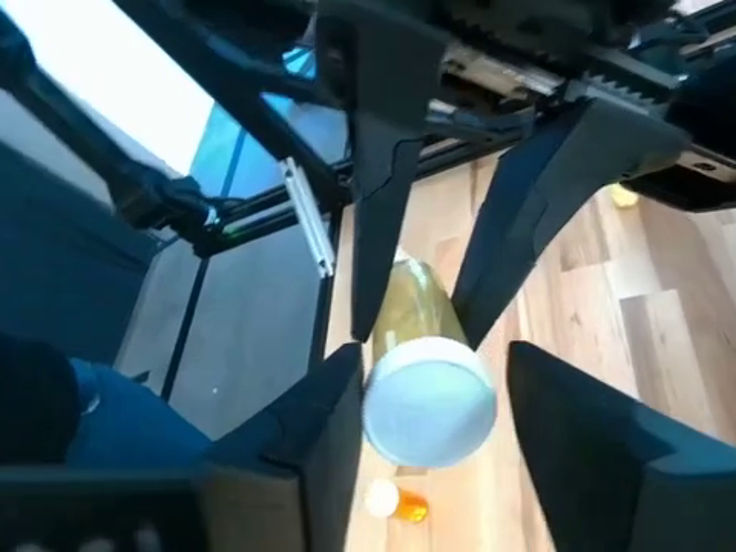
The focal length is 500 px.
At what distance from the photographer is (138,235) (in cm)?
258.4

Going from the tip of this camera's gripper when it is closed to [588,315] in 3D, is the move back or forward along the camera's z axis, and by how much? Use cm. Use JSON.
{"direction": "forward", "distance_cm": 30.9}

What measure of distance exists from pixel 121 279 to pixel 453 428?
2.659 meters

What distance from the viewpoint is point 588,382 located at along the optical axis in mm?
82

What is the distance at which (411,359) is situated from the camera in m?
0.097

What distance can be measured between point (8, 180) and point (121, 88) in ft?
2.698

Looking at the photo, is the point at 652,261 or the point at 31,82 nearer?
the point at 652,261

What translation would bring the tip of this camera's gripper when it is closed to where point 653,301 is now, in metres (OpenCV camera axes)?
(0.217, 0.002, 0.283)

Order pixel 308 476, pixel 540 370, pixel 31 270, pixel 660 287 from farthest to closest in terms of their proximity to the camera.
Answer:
pixel 31 270
pixel 660 287
pixel 540 370
pixel 308 476

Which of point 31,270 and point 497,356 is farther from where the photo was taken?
point 31,270

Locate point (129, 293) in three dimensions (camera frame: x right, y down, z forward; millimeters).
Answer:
(-1158, 87, 2485)

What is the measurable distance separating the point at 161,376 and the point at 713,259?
2130 millimetres

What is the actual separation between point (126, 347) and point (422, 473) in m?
2.310

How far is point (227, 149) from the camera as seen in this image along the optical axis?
2904mm

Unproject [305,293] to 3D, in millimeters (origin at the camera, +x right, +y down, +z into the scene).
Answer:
(-77, 22, 633)

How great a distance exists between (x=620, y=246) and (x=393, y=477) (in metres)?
0.290

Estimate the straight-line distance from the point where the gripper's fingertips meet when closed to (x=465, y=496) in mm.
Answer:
338

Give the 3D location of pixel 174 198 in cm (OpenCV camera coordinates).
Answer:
(-27.3, -10.9, 71.8)

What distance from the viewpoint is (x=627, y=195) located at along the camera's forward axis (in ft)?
1.459

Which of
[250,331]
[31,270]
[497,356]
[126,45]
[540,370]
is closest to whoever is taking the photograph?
[540,370]

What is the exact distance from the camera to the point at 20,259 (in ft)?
6.964

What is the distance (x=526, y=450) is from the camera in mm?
93

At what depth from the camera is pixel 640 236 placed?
1.389ft

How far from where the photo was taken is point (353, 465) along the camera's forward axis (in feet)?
0.301

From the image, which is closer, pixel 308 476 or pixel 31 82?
pixel 308 476

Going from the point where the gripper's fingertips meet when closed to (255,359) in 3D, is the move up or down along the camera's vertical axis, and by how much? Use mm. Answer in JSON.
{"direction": "down", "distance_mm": 290}

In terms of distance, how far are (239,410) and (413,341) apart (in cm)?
179.0
